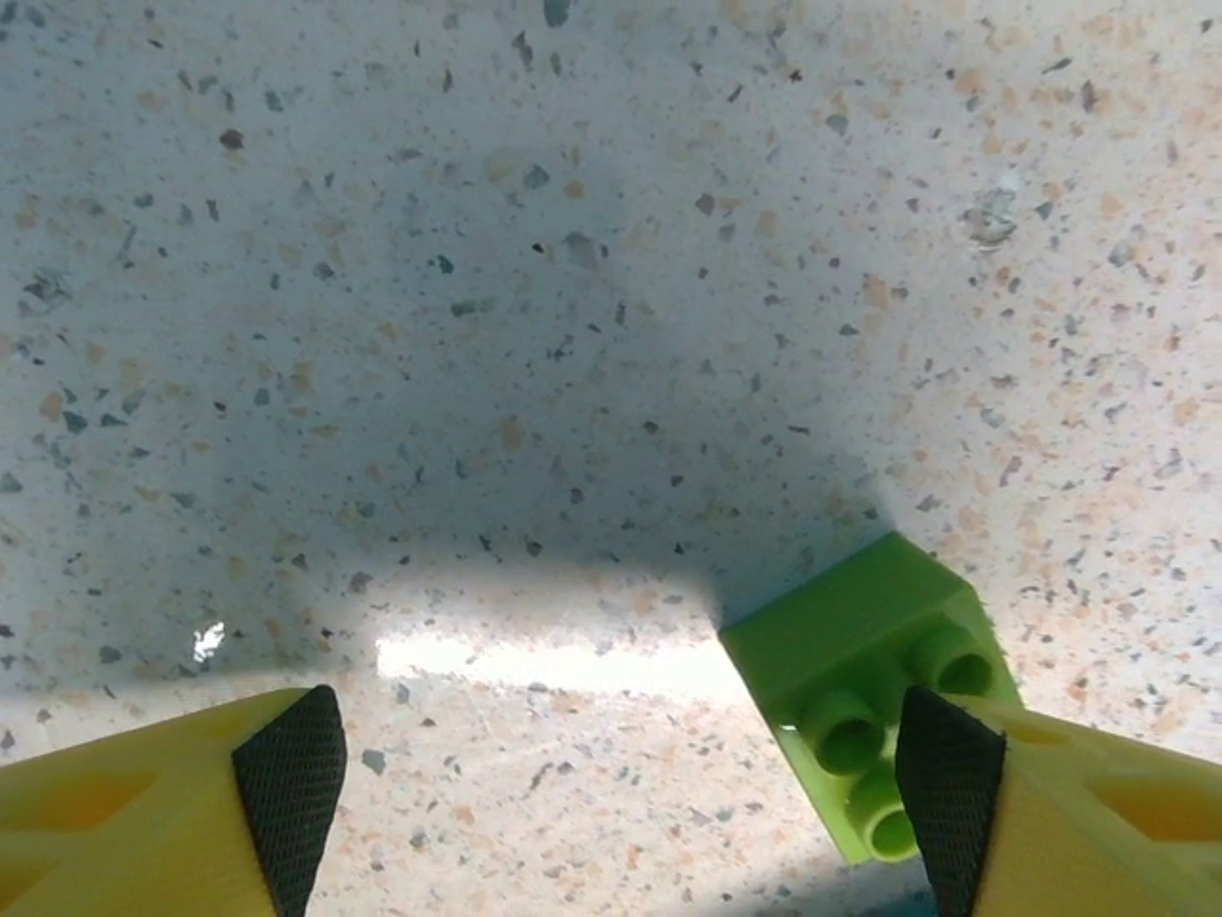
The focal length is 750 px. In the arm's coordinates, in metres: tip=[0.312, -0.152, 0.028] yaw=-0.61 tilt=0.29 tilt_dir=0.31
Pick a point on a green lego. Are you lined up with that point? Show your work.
Green lego: at (825, 658)
Spot straight below the gripper: (600, 660)
Error right in the picture: about 0.028 m
Error up in the picture: about 0.006 m
Picture right, in the arm's axes = (cos(yaw), sin(yaw)) = (cos(-0.61), sin(-0.61)) = (0.820, -0.573)
Picture up, in the arm's axes = (-sin(yaw), cos(yaw)) = (0.573, 0.820)
Move = error right * picture right + error up * picture up = 0.028 * (0.820, -0.573) + 0.006 * (0.573, 0.820) = (0.026, -0.011) m
Target = tip + move = (0.312, -0.152) + (0.026, -0.011) = (0.338, -0.163) m
Length of the move = sqrt(0.026^2 + (-0.011)^2) = 0.028 m
Lined up (within 0.02 m)? 0.028 >= 0.02, so no
